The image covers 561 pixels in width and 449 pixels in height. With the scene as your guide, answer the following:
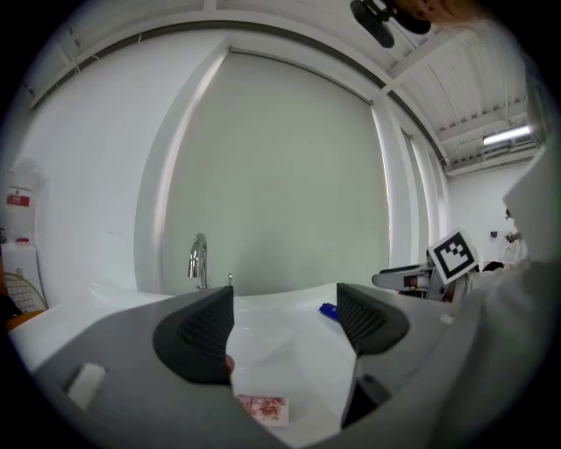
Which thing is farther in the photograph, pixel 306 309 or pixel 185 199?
pixel 185 199

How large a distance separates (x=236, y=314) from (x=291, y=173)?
2.131 feet

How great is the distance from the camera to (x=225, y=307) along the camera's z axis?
0.241 ft

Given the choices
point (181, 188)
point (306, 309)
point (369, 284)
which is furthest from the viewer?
point (369, 284)

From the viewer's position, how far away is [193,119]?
0.51m

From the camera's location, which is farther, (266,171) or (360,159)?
(360,159)

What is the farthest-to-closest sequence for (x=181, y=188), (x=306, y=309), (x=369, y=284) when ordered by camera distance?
(x=369, y=284) > (x=181, y=188) > (x=306, y=309)

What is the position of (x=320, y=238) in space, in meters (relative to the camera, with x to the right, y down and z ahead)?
(0.198, 0.080, 0.678)

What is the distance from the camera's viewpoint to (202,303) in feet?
0.18

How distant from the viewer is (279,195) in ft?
2.05

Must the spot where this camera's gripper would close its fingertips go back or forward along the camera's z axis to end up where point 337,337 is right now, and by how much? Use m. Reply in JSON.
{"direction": "forward", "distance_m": 0.169}

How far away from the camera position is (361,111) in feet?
3.21

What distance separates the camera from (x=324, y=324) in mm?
346

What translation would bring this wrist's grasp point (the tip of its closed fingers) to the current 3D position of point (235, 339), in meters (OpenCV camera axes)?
(-0.132, 0.252, 0.157)

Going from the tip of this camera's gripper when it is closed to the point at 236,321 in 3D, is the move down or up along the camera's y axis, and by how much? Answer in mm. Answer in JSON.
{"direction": "down", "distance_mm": 233}

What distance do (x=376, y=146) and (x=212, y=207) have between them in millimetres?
1396

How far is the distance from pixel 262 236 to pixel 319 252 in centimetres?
31.1

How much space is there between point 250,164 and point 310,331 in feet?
2.29

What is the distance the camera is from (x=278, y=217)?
0.61m

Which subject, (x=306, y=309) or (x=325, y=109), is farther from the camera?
(x=325, y=109)

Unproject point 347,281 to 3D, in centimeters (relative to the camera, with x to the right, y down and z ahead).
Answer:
(39.6, 36.2, 72.2)

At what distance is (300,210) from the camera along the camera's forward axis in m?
0.65

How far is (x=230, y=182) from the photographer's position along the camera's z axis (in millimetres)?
555

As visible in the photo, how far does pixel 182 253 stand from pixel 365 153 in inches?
53.58

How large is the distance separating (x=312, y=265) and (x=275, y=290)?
0.22 metres

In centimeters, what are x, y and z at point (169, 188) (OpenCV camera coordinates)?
(-49.5, -14.9, 46.4)

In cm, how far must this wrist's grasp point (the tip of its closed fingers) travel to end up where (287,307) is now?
40.2
